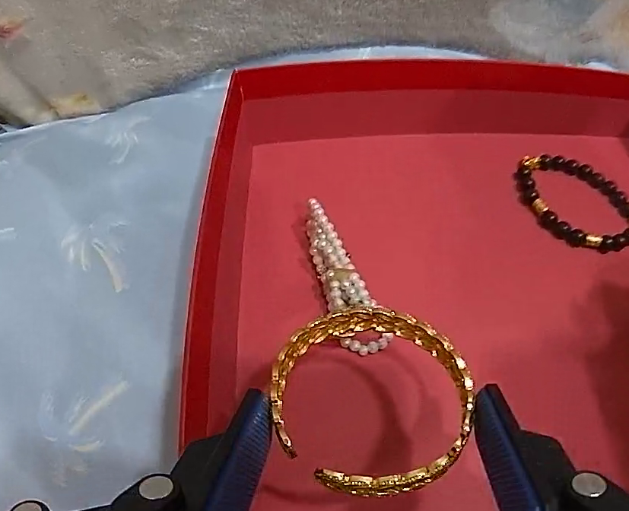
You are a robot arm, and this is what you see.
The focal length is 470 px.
Input: From where this photo was taken, how far away is point 155,185?
Options: 9.1 centimeters | 39.9 centimeters | 24.4 centimeters | 14.9 centimeters
Output: 24.4 centimeters
Input: From where this photo was taken, how far away is point 131,370?
Options: 17.9 centimeters | 30.3 centimeters
Output: 17.9 centimeters
Input: From where this photo was taken, how far away is point 474,150?
Options: 23.5 centimeters | 11.6 centimeters
Output: 23.5 centimeters
Input: From where this photo was taken, how far away is point 33,404?
Options: 2.0 centimeters | 16.7 centimeters | 4.1 centimeters | 8.3 centimeters
Output: 16.7 centimeters
Input: From where this photo was taken, how far away is point 260,52?
Options: 44.0 centimeters | 30.2 centimeters
Output: 30.2 centimeters
Input: From where this photo was taken, how far away is point 423,255?
Options: 33.0 centimeters | 19.8 centimeters
Output: 19.8 centimeters
Input: I want to know how far point 459,482 is from the camera.
Options: 1.7 centimeters | 7.0 centimeters | 3.4 centimeters | 14.2 centimeters
Output: 14.2 centimeters
